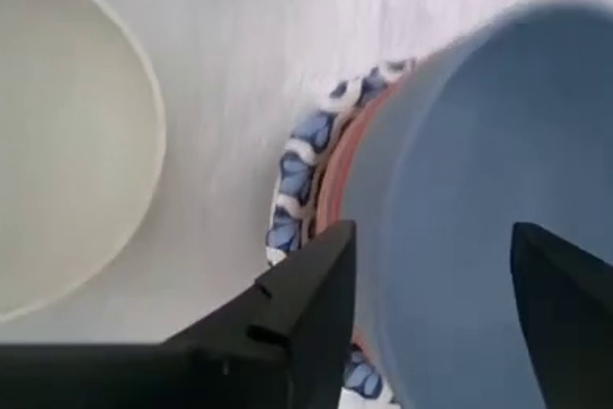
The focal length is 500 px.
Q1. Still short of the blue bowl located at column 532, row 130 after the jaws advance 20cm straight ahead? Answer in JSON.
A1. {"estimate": false}

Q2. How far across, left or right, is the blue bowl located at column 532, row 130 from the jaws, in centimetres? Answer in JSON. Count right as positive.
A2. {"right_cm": 5.7}

